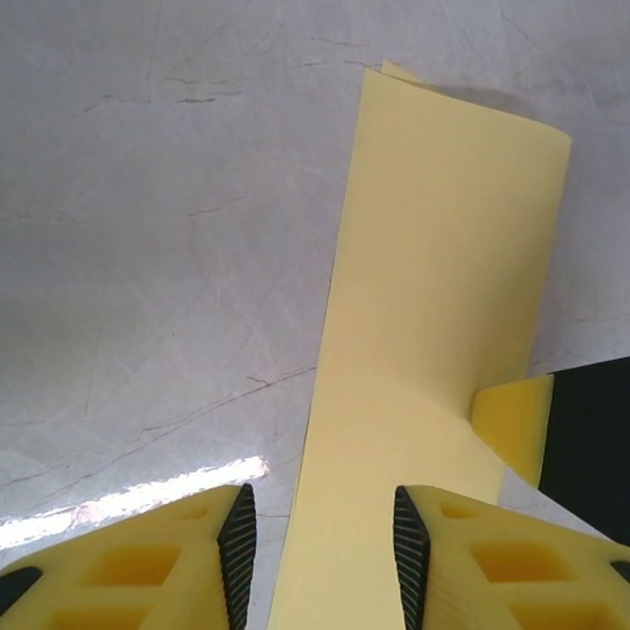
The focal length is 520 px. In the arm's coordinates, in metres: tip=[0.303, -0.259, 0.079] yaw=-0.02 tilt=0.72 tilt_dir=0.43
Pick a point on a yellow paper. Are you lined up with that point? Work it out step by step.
Yellow paper: pixel (456, 183)
Going straight down, the gripper lands at: (183, 419)
Error right in the picture: about 0.107 m
Error up in the picture: about 0.067 m
Picture right, in the arm's axes = (cos(yaw), sin(yaw)) = (cos(-0.02), sin(-0.02)) = (1.000, -0.020)
Picture up, in the arm's axes = (-sin(yaw), cos(yaw)) = (0.020, 1.000)
Move = error right * picture right + error up * picture up = 0.107 * (1.000, -0.020) + 0.067 * (0.020, 1.000) = (0.108, 0.065) m
Target = tip + move = (0.303, -0.259) + (0.108, 0.065) = (0.411, -0.194) m
Length of the move = sqrt(0.108^2 + 0.065^2) = 0.126 m
Lined up (within 0.02 m)? 0.126 >= 0.02, so no
